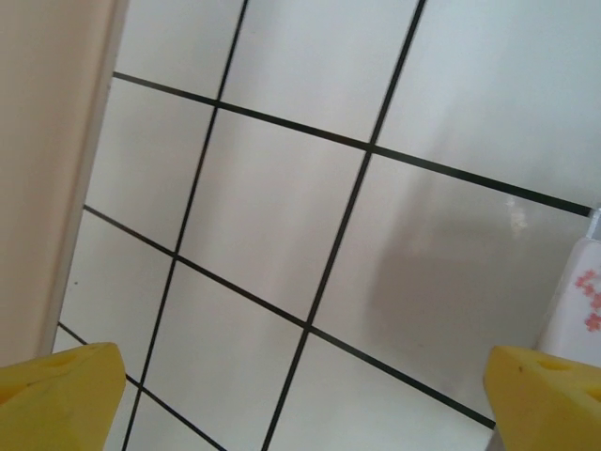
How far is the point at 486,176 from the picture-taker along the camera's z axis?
16.2 centimetres

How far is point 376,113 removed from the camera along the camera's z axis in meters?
0.182

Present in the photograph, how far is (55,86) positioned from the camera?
261mm

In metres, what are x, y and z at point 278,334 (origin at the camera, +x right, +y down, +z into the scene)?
(-0.011, 0.060, 0.210)

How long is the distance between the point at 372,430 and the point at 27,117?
29.8cm

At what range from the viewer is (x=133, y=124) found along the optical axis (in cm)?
25.6

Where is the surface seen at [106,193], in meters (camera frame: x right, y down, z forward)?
(-0.140, -0.025, 0.270)

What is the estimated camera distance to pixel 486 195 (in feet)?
0.532

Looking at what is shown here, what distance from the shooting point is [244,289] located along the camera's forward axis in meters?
0.219

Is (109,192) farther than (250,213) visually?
Yes

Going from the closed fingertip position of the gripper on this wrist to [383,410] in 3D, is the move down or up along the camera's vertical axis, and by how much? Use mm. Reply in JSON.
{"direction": "down", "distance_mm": 57}

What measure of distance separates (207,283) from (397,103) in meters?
0.150

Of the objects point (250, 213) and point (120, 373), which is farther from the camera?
point (250, 213)

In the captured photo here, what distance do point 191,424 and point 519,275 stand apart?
0.699ft

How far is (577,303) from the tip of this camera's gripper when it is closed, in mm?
73

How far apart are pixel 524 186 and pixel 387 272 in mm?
71

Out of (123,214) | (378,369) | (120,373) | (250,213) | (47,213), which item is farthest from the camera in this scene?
(47,213)

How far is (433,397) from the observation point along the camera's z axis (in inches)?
6.85

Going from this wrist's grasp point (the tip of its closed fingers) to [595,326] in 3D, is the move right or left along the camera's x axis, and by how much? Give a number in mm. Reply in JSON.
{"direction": "right", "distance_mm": 79}

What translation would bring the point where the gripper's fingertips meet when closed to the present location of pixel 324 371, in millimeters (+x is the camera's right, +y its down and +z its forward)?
(12, 43, 104)

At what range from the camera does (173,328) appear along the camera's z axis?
24.4cm

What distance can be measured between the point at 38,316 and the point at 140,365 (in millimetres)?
118

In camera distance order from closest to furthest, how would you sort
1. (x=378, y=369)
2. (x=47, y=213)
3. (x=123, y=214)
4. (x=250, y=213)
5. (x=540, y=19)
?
(x=540, y=19) < (x=378, y=369) < (x=250, y=213) < (x=123, y=214) < (x=47, y=213)

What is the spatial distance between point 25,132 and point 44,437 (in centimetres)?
26.3

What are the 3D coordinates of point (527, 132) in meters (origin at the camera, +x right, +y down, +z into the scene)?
(0.096, -0.040, 0.155)

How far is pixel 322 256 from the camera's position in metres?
0.197
